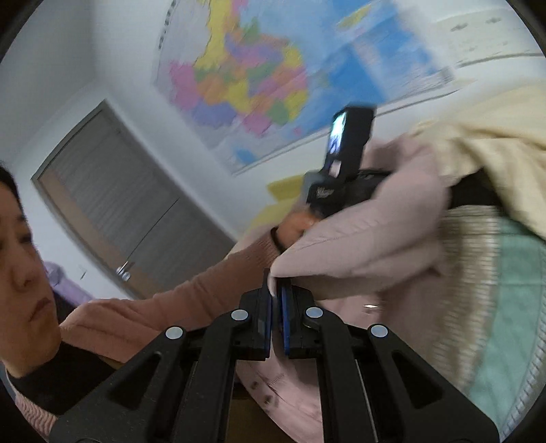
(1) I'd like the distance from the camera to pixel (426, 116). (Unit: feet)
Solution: I'd say 0.9 feet.
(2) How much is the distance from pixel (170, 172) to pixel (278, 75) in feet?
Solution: 4.2 feet or so.
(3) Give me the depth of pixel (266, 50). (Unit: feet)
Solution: About 1.2 feet.
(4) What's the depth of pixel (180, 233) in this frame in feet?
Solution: It's about 5.0 feet away.
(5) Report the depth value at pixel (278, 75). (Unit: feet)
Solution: About 1.4 feet.
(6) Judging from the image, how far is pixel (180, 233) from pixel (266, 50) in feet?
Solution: It's about 4.7 feet.
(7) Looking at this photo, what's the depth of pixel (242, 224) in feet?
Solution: 4.7 feet or so.
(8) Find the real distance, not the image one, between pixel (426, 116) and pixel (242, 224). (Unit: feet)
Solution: 4.2 feet
